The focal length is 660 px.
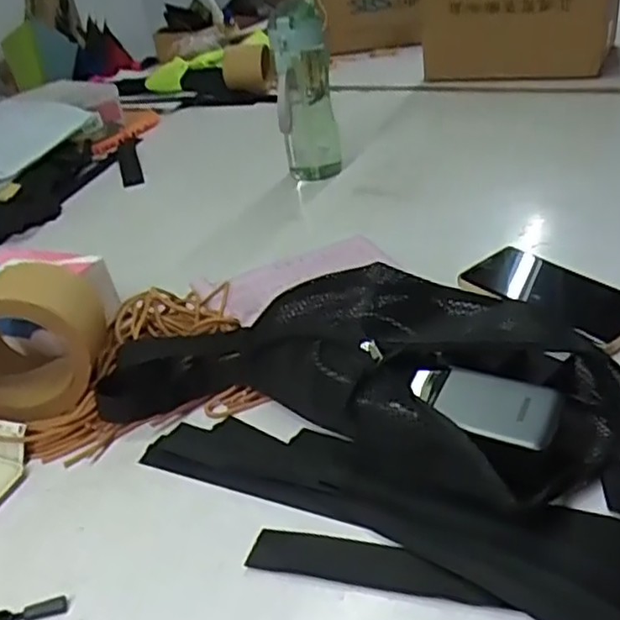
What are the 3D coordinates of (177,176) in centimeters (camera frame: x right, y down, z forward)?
(-26.3, -26.6, 134.7)

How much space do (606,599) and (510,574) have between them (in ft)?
0.166

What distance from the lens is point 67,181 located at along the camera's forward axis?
0.944 meters

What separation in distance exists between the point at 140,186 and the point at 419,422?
671 millimetres

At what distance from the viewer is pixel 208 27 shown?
56.61 inches

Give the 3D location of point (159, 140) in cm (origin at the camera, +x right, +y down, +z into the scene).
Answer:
(-28.5, -32.0, 128.7)

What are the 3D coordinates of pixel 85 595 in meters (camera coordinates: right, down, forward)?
(-0.135, 0.171, 0.398)

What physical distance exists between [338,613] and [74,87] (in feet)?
3.334

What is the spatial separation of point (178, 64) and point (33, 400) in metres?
0.945

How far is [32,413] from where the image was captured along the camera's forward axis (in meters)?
0.517

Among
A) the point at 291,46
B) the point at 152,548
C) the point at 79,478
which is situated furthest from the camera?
the point at 291,46

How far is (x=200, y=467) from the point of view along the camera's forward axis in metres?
0.467

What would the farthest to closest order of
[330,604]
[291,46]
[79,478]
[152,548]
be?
1. [291,46]
2. [79,478]
3. [152,548]
4. [330,604]

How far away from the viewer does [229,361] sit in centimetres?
54.2

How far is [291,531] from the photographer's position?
41.3cm

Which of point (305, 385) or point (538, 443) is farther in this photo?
point (305, 385)

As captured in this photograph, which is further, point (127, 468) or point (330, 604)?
point (127, 468)

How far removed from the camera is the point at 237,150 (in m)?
1.298

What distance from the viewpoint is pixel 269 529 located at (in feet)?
1.368

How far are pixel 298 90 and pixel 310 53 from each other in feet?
0.158

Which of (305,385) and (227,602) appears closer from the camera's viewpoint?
(227,602)

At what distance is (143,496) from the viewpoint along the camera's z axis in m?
0.461

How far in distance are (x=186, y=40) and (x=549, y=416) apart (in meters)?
1.179
